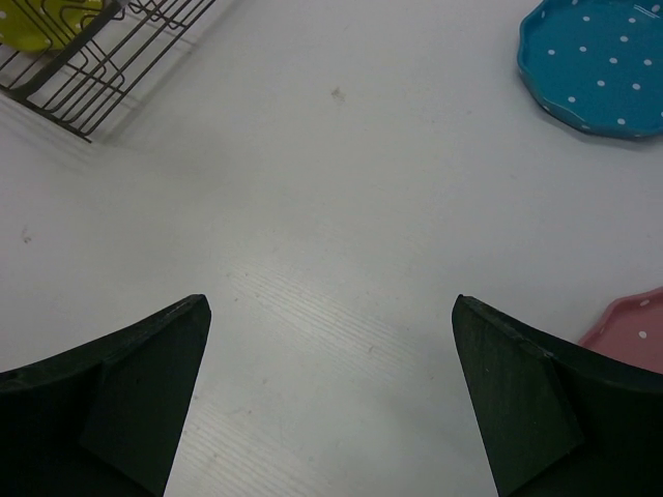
By how much, and which way, is the pink plate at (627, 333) off to the side of the gripper? Give it in centimetres. Return JSON. Use signs: + is right.
Answer:
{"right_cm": 23.8}
In the direction the gripper is pointing, how far off is the pink plate? Give it in centimetres. Return JSON.
Answer:
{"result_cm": 7.8}
